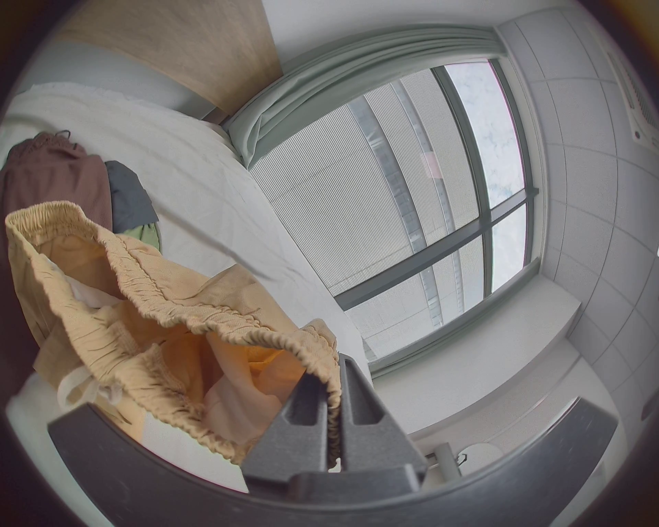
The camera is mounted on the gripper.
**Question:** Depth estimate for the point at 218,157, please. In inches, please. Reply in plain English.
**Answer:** Its depth is about 25.2in.

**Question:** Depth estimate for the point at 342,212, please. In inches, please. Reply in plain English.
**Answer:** 49.1in, roughly.

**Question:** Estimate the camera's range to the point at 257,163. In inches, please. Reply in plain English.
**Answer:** The depth is 39.3in.

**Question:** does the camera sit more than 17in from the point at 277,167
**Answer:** Yes.

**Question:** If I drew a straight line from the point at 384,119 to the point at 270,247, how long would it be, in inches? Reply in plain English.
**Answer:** Straight line: 44.0in.

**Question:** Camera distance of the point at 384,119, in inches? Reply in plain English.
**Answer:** Depth: 38.0in.

